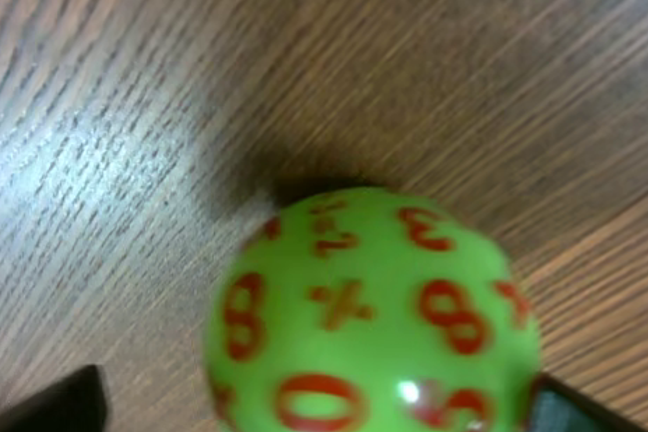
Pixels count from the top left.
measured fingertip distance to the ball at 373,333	3.5 cm.
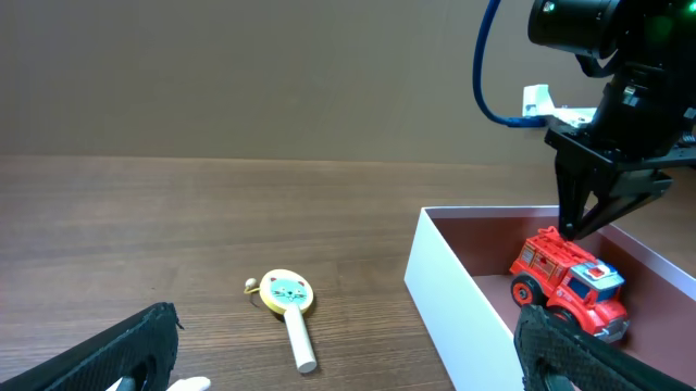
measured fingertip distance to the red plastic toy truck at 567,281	29.3 cm.
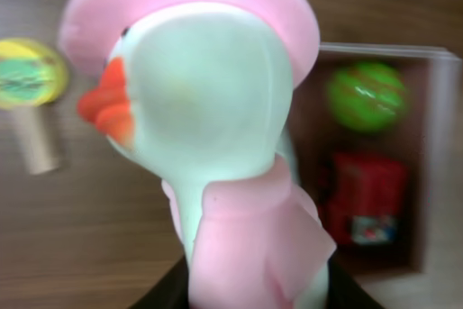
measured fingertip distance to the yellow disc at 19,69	23.2 cm.
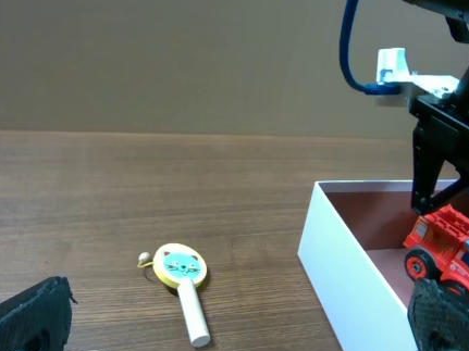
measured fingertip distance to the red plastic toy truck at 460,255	29.2 cm.
